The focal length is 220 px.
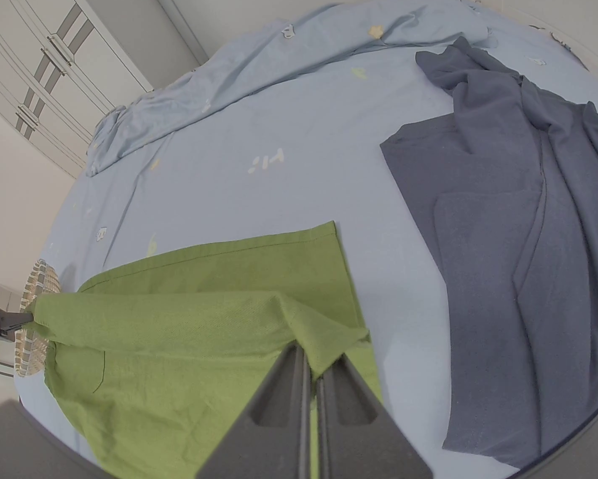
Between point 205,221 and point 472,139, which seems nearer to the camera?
point 472,139

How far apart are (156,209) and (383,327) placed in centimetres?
35.3

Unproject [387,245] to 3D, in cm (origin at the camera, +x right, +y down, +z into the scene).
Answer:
(7.1, 0.5, 16.8)

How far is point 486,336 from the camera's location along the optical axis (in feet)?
0.358

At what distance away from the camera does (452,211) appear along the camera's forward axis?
0.502 feet

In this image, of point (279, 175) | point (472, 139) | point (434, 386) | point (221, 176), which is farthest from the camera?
point (221, 176)

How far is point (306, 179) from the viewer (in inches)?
9.01

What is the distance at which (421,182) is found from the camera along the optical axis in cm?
17.6

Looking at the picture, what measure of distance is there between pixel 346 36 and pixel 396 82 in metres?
0.190

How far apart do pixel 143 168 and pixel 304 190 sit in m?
0.419

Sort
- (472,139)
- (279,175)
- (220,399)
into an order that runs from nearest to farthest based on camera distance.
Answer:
(220,399)
(472,139)
(279,175)

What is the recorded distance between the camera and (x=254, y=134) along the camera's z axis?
0.308 metres

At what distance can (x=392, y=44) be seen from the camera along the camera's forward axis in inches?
12.31

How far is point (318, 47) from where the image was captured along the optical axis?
0.340 meters

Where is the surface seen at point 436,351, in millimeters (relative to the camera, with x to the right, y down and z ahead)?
(92, 77, 123)

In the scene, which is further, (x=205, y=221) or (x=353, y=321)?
(x=205, y=221)

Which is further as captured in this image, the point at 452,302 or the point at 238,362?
the point at 238,362

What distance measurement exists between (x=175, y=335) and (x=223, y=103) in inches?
17.21

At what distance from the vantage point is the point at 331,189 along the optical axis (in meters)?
0.212

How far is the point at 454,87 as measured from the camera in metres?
0.204

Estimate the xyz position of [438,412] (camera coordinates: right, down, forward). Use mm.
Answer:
(89, 114, 104)

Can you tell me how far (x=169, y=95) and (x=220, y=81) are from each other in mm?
187

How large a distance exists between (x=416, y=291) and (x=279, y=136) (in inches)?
9.97
